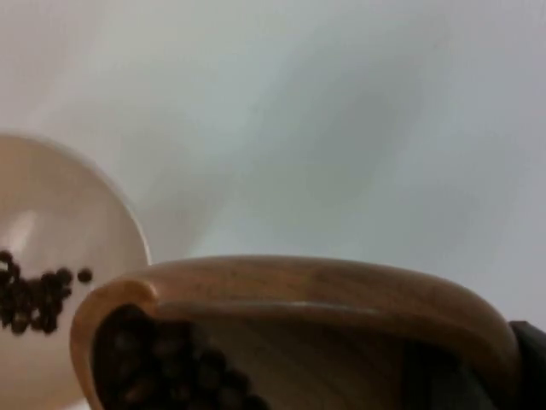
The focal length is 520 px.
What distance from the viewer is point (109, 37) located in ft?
1.284

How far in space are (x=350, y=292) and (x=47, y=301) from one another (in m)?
0.325

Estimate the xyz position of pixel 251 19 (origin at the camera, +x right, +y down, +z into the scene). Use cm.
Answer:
(-1.6, -15.0, 39.2)

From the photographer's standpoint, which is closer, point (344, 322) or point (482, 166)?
point (344, 322)

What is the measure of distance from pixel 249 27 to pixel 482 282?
250 millimetres

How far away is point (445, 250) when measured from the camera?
36.8cm

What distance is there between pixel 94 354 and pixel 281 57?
0.319 metres

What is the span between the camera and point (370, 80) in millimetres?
385

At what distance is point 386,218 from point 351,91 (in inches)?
3.81

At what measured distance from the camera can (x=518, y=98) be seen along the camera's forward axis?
1.254 ft

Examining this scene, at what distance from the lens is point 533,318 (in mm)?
361

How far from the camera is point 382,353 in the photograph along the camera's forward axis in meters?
0.112

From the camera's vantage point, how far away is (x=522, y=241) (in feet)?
1.207

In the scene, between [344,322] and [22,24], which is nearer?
[344,322]

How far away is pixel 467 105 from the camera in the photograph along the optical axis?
38.2cm

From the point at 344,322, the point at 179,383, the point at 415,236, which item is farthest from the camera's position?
the point at 415,236

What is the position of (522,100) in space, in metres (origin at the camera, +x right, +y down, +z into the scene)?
(0.182, -0.087, 0.382)

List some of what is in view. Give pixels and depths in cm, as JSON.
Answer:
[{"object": "bowl", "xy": [68, 214], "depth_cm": 37.4}, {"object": "cup", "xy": [307, 295], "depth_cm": 9.5}]
